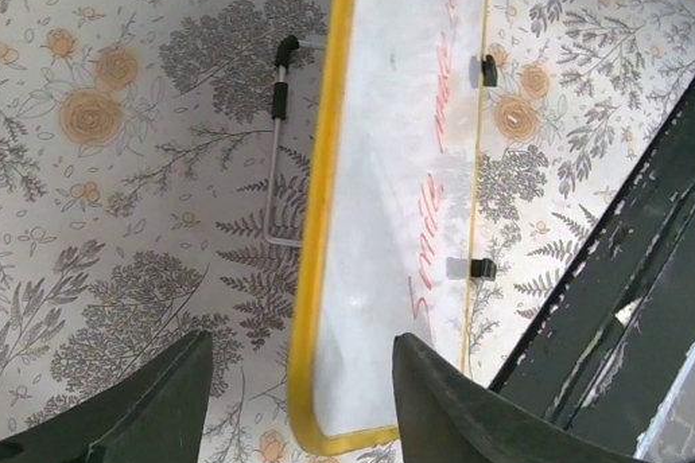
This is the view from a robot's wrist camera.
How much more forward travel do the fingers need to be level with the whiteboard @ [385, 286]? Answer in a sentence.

The whiteboard is 52 millimeters ahead.

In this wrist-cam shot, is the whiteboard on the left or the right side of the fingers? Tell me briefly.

Right, I think.

